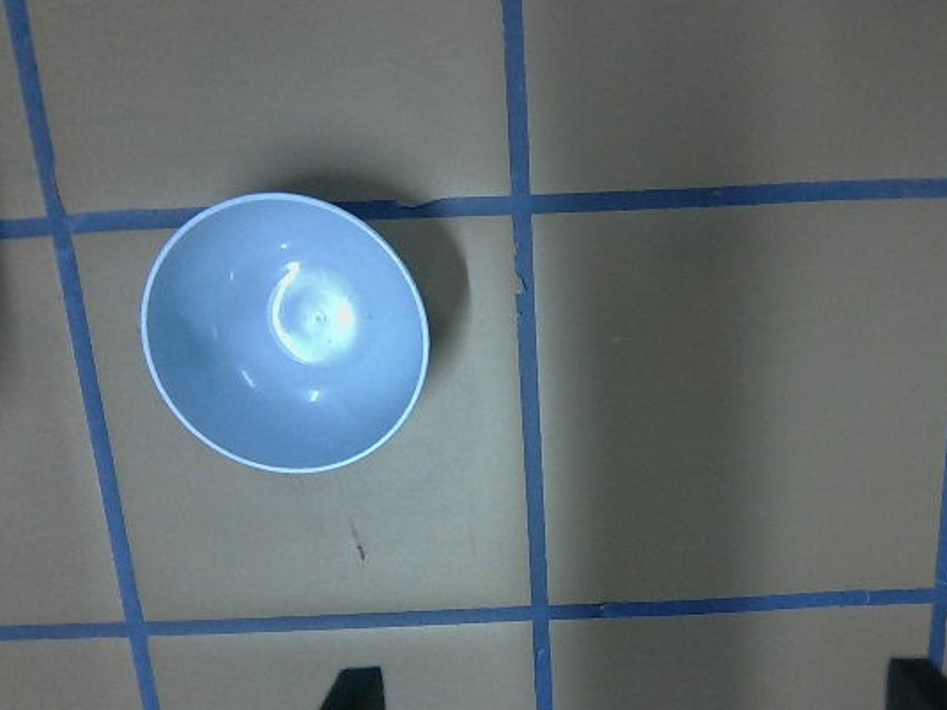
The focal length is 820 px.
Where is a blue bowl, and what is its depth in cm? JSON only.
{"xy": [284, 321], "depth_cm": 43.9}
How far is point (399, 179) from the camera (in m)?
0.426
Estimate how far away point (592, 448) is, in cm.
46.5
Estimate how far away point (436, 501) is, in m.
0.473
